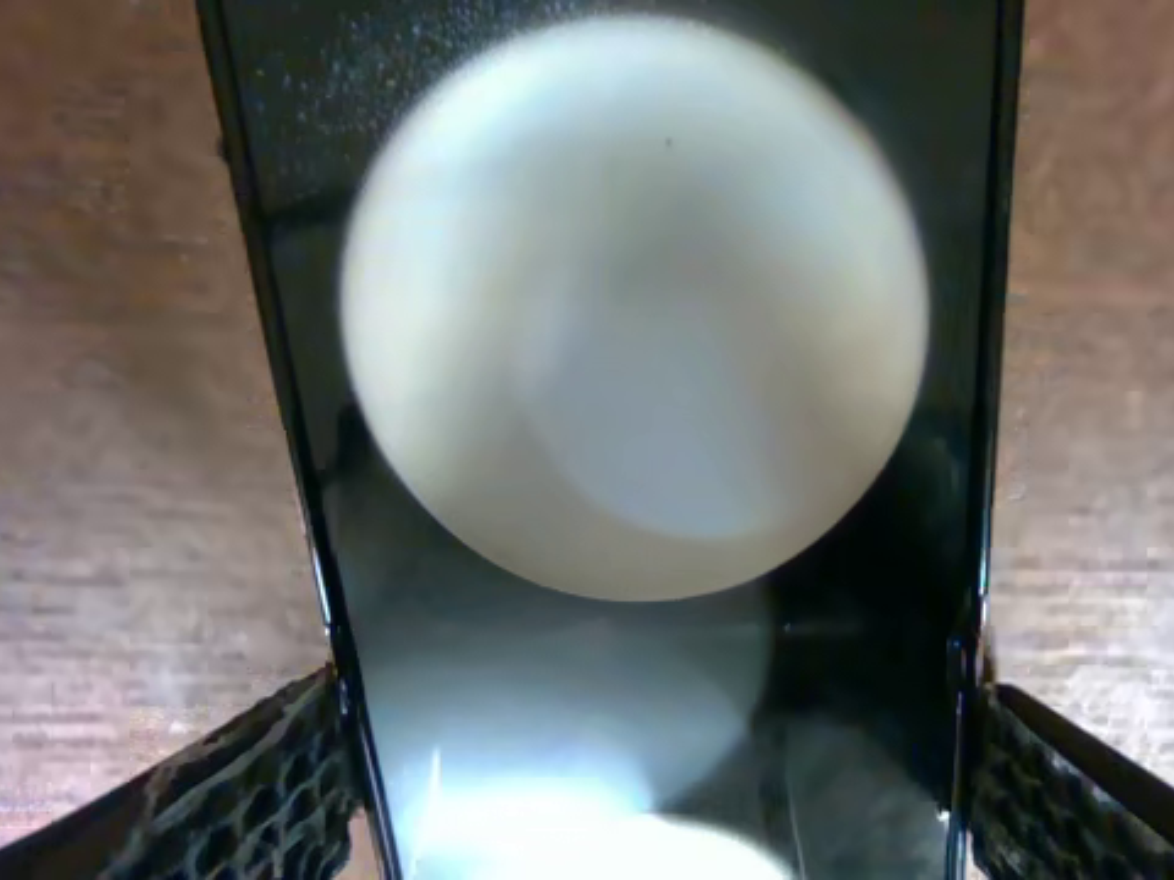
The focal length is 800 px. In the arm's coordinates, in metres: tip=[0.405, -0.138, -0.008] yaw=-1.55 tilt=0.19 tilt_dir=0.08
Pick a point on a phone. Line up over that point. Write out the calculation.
Phone: at (744, 717)
Spot straight below the gripper: (671, 722)
Gap right in the image: about 0.009 m
Gap up in the image: about 0.002 m
Image right, in the arm's axes = (cos(yaw), sin(yaw)) = (cos(-1.55), sin(-1.55)) = (0.021, -1.000)
Image up, in the arm's axes = (-sin(yaw), cos(yaw)) = (1.000, 0.021)
Move = gap right * image right + gap up * image up = 0.009 * (0.021, -1.000) + 0.002 * (1.000, 0.021) = (0.002, -0.009) m
Target = tip + move = (0.405, -0.138) + (0.002, -0.009) = (0.407, -0.147) m
Distance to move = sqrt(0.002^2 + (-0.009)^2) = 0.009 m
Lined up to begin with (within 0.02 m)? 0.009 < 0.02, so yes
